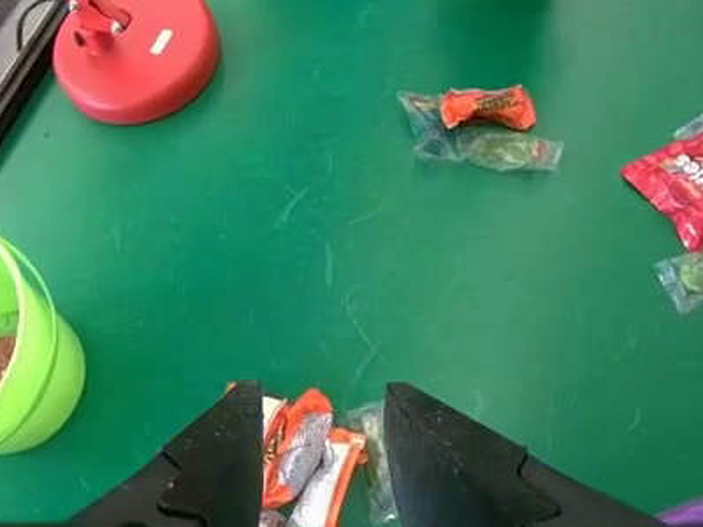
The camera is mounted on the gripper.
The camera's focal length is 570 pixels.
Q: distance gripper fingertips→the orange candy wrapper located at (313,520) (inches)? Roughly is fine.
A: 11
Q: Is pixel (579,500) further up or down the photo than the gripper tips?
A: down
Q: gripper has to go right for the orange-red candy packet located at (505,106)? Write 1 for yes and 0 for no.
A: 1
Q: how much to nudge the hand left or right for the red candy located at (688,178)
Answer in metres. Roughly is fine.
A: 0.28 to the right
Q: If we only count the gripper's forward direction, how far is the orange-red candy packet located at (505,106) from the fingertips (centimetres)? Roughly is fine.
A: 37
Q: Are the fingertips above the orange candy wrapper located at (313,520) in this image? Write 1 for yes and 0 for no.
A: 1
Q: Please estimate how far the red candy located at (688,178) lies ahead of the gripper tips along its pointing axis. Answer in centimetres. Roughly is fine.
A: 31
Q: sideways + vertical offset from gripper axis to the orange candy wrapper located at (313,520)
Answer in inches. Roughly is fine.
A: 1 to the right, 8 down
